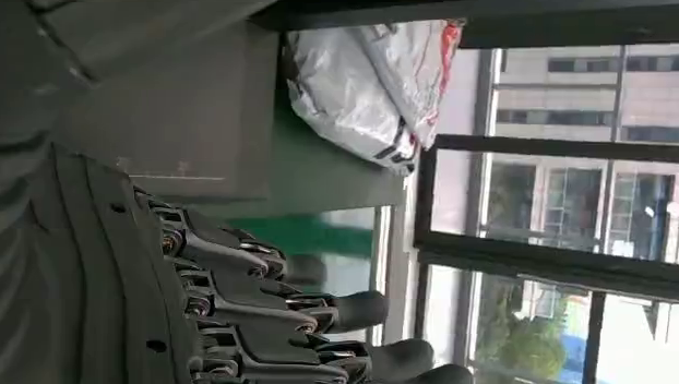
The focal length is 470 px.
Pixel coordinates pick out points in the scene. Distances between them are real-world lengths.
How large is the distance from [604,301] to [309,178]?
90.08 inches

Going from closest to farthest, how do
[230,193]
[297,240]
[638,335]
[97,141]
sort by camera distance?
1. [97,141]
2. [230,193]
3. [297,240]
4. [638,335]

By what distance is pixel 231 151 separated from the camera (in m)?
0.388

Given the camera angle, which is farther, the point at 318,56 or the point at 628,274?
the point at 628,274

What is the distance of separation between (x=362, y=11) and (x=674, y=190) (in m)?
2.418

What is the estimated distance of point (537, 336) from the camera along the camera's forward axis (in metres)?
2.422

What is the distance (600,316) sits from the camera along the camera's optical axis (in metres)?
2.276

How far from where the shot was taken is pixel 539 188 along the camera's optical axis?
2486 millimetres

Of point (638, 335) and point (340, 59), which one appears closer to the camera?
point (340, 59)

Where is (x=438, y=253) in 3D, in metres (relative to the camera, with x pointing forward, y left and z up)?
(2.690, -0.570, -0.355)

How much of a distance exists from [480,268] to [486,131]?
0.781 meters

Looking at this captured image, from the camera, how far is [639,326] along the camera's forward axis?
2190 millimetres

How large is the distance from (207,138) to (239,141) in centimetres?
3.7

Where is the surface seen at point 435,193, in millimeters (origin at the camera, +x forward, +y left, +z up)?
(2779, -568, -10)

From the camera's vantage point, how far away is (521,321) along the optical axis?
2471 millimetres

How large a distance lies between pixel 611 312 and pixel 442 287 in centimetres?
87.7

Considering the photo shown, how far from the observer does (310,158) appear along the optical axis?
0.525 metres

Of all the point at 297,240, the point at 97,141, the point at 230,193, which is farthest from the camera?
the point at 297,240

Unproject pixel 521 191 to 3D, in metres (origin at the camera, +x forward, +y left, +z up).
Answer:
(2.532, -0.995, 0.003)

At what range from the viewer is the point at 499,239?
2567mm

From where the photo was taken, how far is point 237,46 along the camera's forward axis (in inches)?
14.95

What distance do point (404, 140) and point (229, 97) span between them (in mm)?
291

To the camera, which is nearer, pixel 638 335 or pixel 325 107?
pixel 325 107
